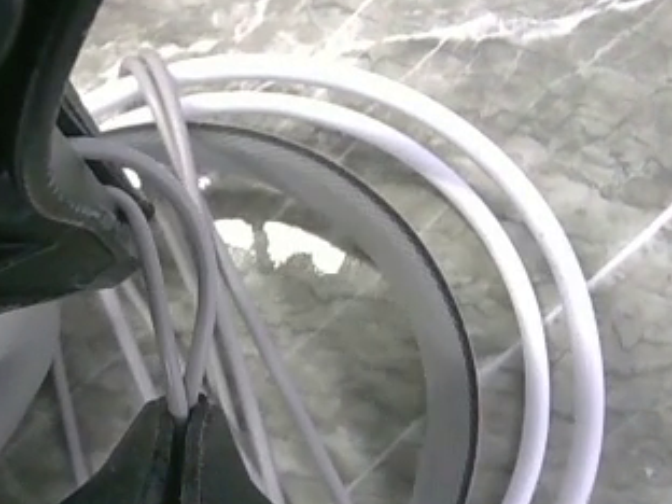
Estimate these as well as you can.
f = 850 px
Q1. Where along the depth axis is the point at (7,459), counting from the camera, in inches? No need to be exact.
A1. 10 in

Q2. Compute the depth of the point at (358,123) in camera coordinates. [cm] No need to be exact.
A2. 26 cm

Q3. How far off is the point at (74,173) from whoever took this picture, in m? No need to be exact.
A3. 0.11 m

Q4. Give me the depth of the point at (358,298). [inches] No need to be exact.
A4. 10 in

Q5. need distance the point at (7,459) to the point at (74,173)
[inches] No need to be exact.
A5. 7 in

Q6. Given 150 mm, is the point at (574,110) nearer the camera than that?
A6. no

